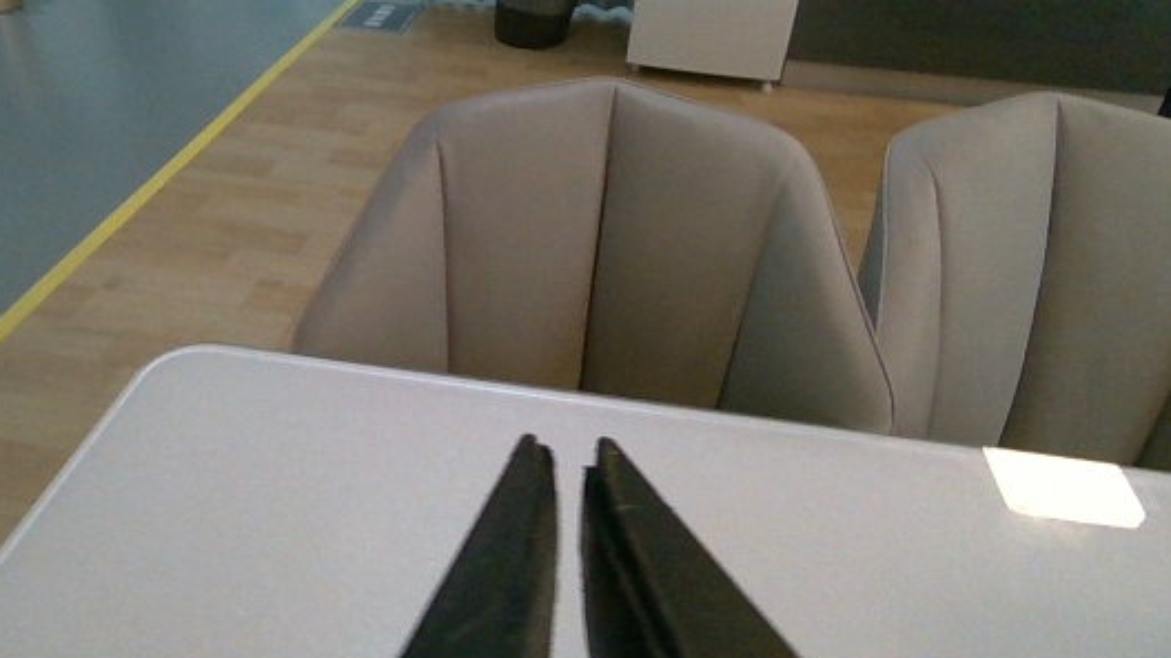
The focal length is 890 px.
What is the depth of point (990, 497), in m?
0.61
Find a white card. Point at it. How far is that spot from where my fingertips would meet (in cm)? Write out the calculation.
Where the fingertips would meet: pixel (560, 464), depth ≈ 10.2 cm
White card: pixel (1061, 490), depth ≈ 61.9 cm
Ahead = object depth - fingertip depth = 61.9 - 10.2 = 51.7 cm
Right of the fingertips ≈ 40.0 cm
Down from the fingertips ≈ 12.9 cm
Distance = √(ahead² + right² + down²) = √(51.7² + 40.0² + 12.9²) = 66.6 cm
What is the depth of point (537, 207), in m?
0.77
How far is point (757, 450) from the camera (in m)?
0.64
